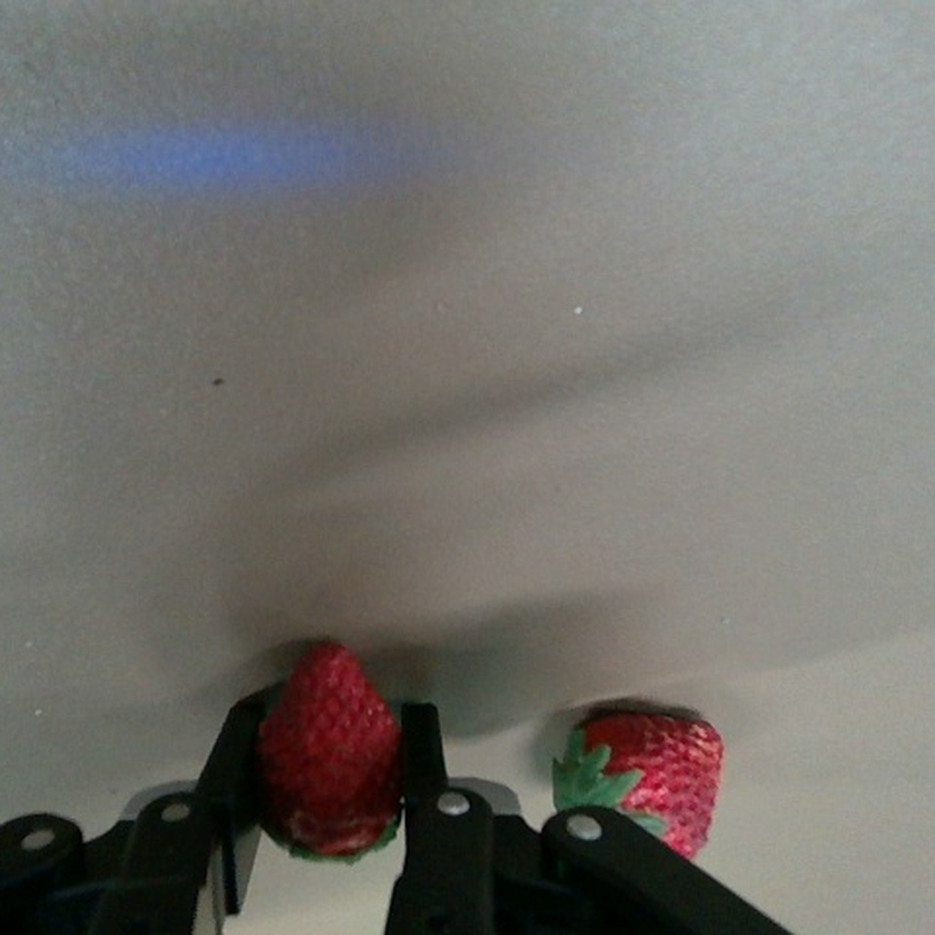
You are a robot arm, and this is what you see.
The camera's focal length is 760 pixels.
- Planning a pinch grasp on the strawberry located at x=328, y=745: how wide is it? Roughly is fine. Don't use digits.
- Three centimetres
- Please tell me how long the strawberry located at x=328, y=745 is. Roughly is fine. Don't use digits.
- Four centimetres
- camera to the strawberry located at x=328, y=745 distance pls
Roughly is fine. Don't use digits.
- Thirteen centimetres
